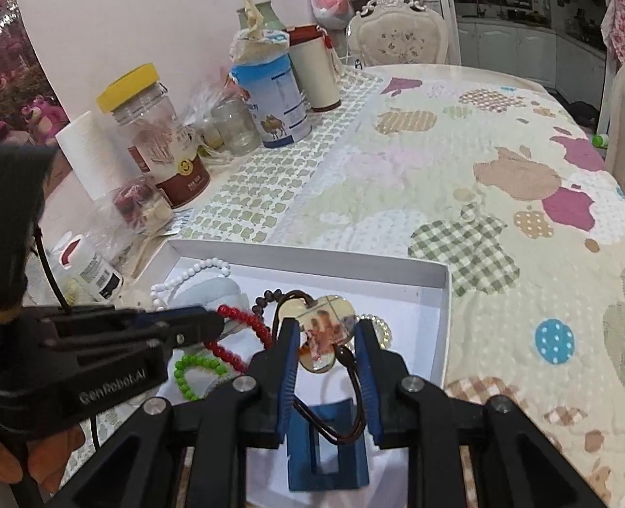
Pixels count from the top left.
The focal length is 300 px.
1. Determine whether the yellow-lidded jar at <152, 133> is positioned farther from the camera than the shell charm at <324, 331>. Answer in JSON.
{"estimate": true}
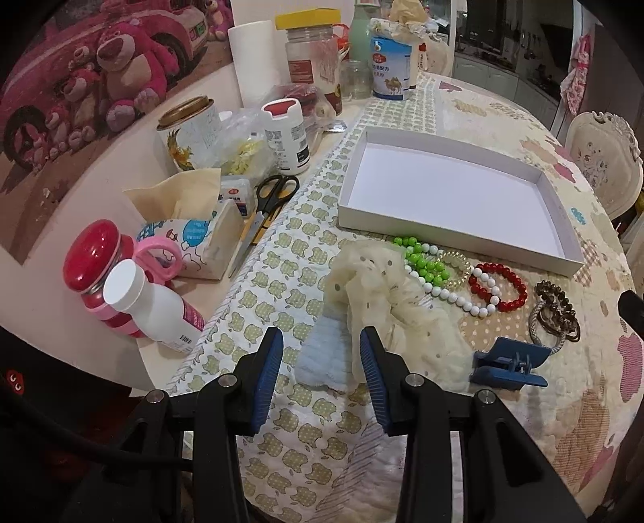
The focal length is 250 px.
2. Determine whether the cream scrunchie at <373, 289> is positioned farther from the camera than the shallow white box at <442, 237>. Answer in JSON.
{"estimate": false}
